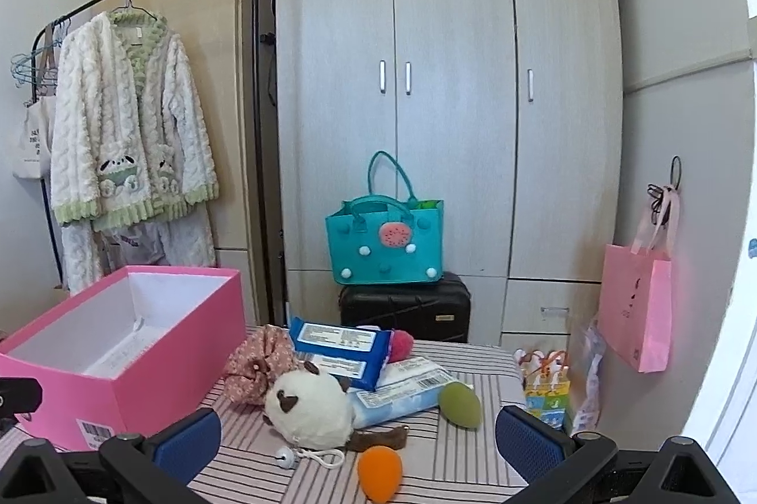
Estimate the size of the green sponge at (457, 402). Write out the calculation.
True span ≈ 5.4 cm
Endpoints: (443, 388), (479, 424)
Span in the image = √((479 − 443)² + (424 − 388)²) = 51 px
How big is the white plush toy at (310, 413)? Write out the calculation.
True span ≈ 8.2 cm
Endpoints: (290, 372), (329, 449)
Span in the image = √((329 − 290)² + (449 − 372)²) = 86 px
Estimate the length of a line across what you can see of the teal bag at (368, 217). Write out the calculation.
True span ≈ 30.0 cm
Endpoints: (325, 219), (442, 215)
Span in the image = √((442 − 325)² + (219 − 215)²) = 117 px
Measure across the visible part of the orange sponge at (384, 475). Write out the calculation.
True span ≈ 3.7 cm
Endpoints: (358, 475), (402, 475)
Span in the image = 402 − 358 = 44 px
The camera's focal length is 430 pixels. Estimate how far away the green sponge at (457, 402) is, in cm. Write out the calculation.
Depth = focal length × true span / span in the image = 430 × 5.4 / 51 = 45.5 cm
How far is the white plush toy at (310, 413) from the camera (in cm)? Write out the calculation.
Depth = focal length × true span / span in the image = 430 × 8.2 / 86 = 41.0 cm
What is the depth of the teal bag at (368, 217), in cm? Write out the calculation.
Depth = focal length × true span / span in the image = 430 × 30.0 / 117 = 110.3 cm
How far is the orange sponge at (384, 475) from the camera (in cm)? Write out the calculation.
Depth = focal length × true span / span in the image = 430 × 3.7 / 44 = 36.2 cm
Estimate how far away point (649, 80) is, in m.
0.84
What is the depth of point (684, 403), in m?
0.70
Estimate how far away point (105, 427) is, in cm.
33.2
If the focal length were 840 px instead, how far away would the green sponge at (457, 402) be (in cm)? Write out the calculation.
Depth = focal length × true span / span in the image = 840 × 5.4 / 51 = 88.9 cm
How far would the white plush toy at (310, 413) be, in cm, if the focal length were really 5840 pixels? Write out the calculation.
Depth = focal length × true span / span in the image = 5840 × 8.2 / 86 = 556.8 cm
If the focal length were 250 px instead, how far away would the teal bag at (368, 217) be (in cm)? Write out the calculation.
Depth = focal length × true span / span in the image = 250 × 30.0 / 117 = 64.1 cm
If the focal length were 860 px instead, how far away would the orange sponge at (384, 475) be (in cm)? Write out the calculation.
Depth = focal length × true span / span in the image = 860 × 3.7 / 44 = 72.3 cm
